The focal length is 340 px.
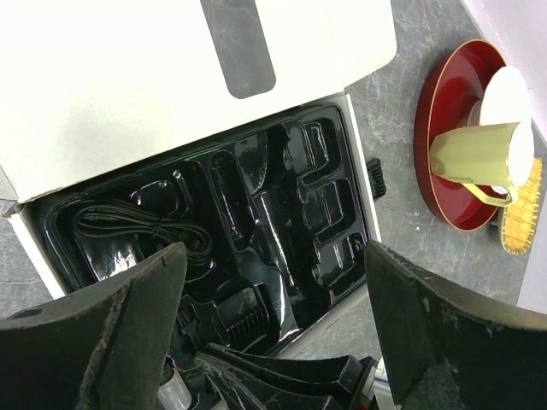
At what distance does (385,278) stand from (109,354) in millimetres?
89

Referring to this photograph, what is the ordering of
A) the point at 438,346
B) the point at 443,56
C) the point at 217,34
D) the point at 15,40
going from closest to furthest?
the point at 438,346 < the point at 15,40 < the point at 217,34 < the point at 443,56

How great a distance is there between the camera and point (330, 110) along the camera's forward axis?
0.998 ft

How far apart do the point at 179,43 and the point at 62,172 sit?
4.22 inches

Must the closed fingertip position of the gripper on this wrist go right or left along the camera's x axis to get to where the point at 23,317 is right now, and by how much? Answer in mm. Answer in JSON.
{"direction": "left", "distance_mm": 51}

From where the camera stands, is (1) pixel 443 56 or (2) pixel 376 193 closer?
(2) pixel 376 193

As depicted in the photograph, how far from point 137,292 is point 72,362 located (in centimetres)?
3.0

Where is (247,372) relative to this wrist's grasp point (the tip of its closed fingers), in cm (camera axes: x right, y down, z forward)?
(-1.9, 9.4, 7.6)

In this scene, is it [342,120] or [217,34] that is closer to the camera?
[217,34]

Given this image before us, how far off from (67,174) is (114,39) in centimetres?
8.3

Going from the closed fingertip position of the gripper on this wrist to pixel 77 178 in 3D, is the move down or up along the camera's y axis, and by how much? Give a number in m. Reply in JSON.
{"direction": "up", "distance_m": 0.035}

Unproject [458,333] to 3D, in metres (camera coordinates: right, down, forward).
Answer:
(0.039, 0.027, 0.071)

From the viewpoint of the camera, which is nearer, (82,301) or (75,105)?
(82,301)

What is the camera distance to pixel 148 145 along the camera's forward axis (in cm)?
21.2

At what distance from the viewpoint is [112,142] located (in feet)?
0.65

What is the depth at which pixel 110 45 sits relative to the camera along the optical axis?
19.2cm

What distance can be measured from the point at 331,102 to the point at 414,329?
0.24 metres

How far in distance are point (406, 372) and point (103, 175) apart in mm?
204

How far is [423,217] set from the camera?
0.51 m

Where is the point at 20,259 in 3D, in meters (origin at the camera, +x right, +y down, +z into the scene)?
(-0.177, 0.037, 0.228)

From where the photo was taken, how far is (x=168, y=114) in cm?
21.6

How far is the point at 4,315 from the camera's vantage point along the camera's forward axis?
226mm

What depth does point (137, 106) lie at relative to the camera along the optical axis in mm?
205

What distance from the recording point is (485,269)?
0.67m

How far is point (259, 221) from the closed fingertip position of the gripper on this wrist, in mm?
135

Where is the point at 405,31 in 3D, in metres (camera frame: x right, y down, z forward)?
(0.169, -0.232, 0.440)

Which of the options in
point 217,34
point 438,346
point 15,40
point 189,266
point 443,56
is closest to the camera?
point 438,346
